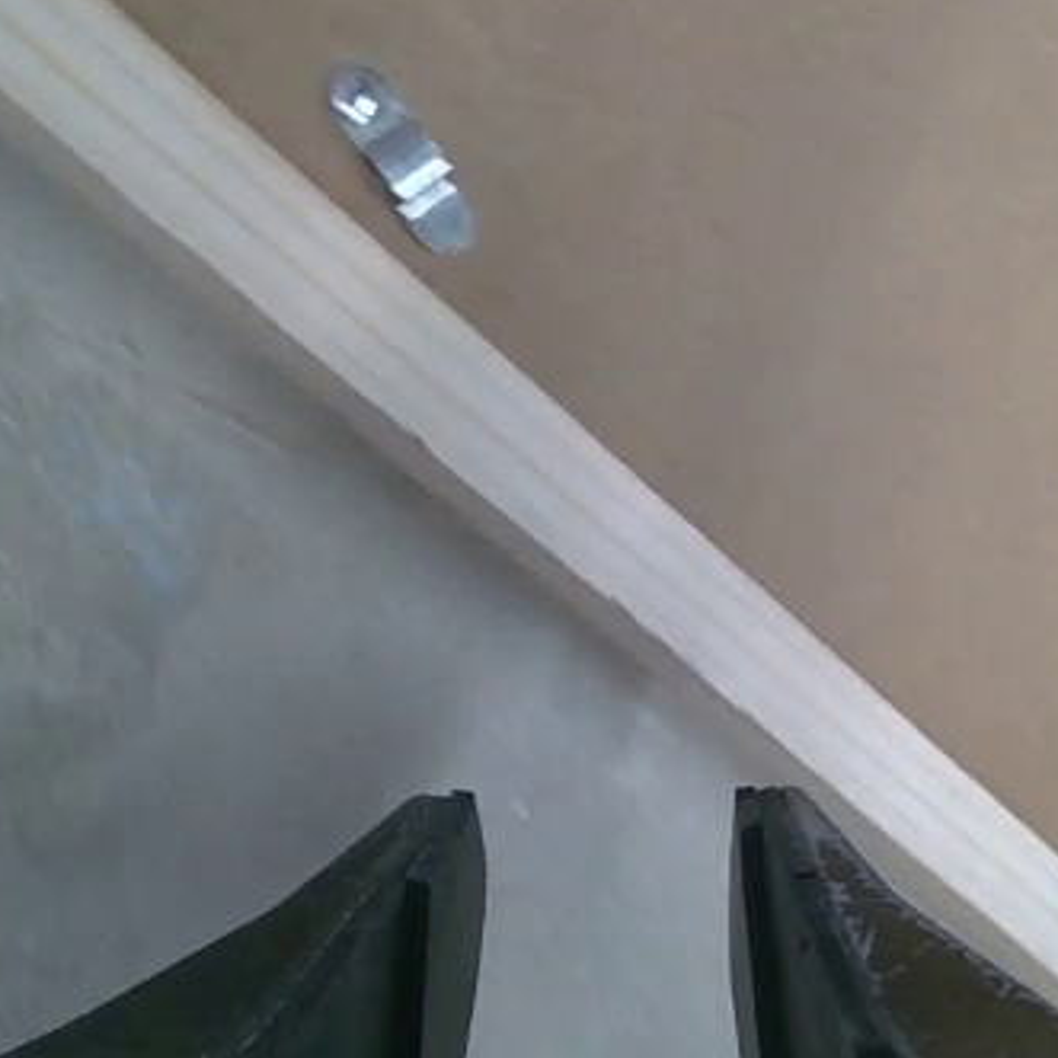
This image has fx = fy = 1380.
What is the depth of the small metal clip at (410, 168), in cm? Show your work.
True size ≈ 2.4 cm
Edges: (340, 65), (464, 247)
Apparent size = √((464 − 340)² + (247 − 65)²) = 220 px
Depth = focal length × true size ÷ apparent size = 1380 × 2.4 ÷ 220 = 15.1 cm
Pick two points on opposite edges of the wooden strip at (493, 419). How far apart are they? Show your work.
True size ≈ 1.7 cm
Edges: (435, 486), (528, 381)
Apparent size = √((528 − 435)² + (486 − 381)²) = 140 px
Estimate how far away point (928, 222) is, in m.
0.197
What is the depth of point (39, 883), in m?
0.157
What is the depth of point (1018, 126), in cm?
20.4
